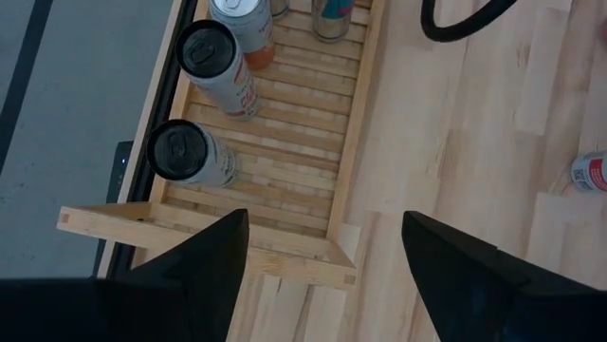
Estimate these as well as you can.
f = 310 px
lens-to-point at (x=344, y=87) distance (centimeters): 42.9
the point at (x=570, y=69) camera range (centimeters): 44.0
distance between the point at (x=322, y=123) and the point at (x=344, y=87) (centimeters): 5.8
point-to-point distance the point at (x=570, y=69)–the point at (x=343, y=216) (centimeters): 39.2
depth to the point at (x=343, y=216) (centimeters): 42.0
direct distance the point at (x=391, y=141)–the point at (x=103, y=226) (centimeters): 34.9
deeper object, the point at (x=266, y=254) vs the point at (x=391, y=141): point at (x=391, y=141)
